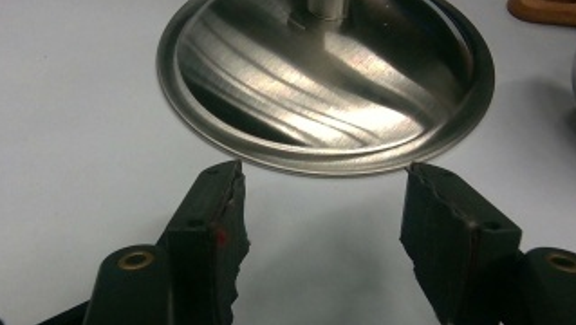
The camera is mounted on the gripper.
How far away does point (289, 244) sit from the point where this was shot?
5 in
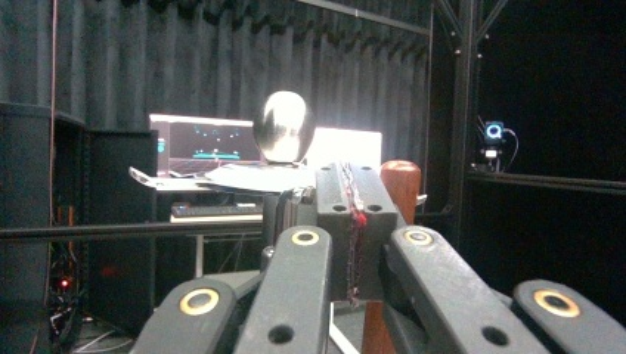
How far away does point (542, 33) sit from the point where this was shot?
49 in
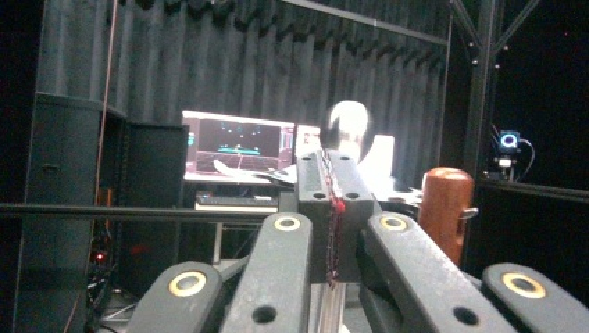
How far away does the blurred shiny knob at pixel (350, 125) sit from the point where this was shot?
6 in
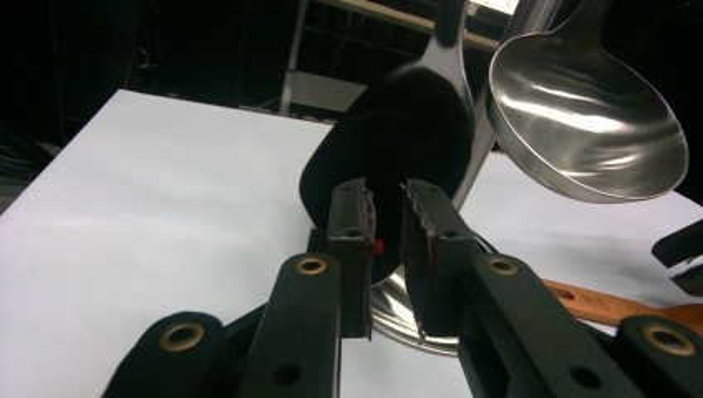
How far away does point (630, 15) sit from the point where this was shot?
49 in
